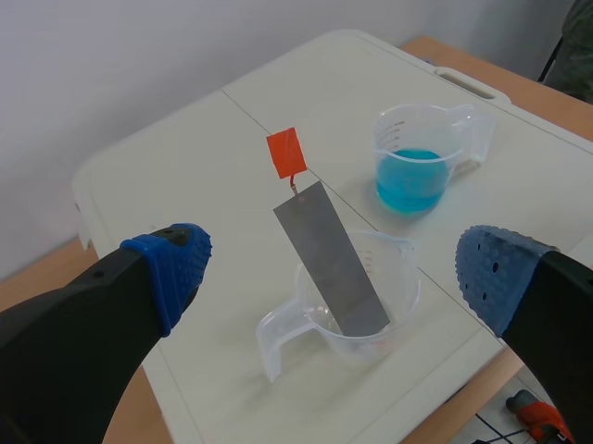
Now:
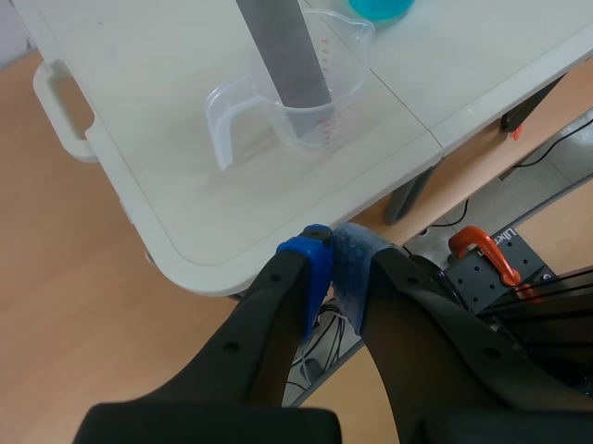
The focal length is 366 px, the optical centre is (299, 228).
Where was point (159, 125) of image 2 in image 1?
[205, 331]
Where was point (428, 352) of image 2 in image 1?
on the gripper
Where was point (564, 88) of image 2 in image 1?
out of view
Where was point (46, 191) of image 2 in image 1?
hidden
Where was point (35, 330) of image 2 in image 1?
out of view
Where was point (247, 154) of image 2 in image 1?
[296, 361]
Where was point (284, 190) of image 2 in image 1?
[338, 403]
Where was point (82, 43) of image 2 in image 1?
hidden
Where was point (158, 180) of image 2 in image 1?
[204, 396]
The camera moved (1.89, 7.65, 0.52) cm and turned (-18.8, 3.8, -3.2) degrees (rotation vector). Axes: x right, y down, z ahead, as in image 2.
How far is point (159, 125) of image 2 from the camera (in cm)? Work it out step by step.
Same point in image 1: (205, 331)
Lens distortion: small
Corrected for the turn = (205, 331) rotated by (18.8, -3.8, 3.2) degrees = (180, 203)
Disparity in y = 203 - 125 = 78 px
Pixels from centre = 203 - 228 = -25 px
Depth = (focal length * move down - pixels from centre * move ahead) / disparity = (366 * 7.65 - (-25) * 0.52) / 78 = (2799.9 - (-13)) / 78 = 2812.9 / 78 = 36.1 cm
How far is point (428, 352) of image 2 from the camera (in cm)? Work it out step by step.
Same point in image 1: it moves with the camera, so can't triangulate
Depth by eye ≈ 7.7 cm
